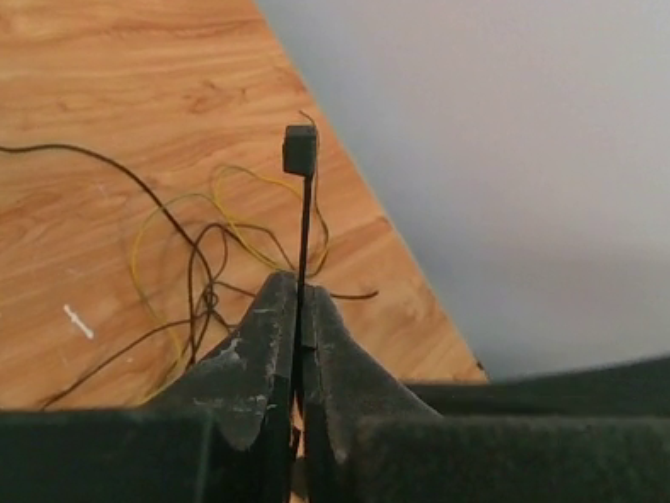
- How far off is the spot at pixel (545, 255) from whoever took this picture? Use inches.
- 27.7 inches
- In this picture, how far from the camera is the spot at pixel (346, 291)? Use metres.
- 0.608 metres
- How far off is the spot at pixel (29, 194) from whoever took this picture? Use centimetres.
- 41.9 centimetres
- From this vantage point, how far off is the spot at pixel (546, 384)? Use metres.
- 0.154 metres
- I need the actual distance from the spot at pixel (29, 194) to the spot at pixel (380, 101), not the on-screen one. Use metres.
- 0.432 metres
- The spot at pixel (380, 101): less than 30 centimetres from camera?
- Nope
